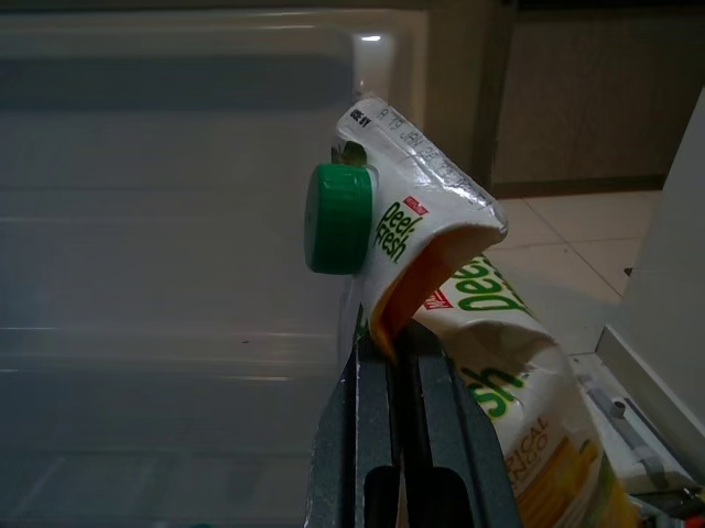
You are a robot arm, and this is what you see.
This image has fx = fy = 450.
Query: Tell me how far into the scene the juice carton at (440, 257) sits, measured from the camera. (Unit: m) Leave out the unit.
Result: 0.084
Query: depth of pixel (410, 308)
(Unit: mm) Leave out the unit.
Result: 91
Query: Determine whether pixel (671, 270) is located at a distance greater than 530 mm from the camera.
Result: yes
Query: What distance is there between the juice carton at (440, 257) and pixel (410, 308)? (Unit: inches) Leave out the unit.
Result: 0.5
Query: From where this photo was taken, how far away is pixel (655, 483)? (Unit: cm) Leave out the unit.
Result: 77.3
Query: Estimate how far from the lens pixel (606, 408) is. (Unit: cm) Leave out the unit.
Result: 84.7
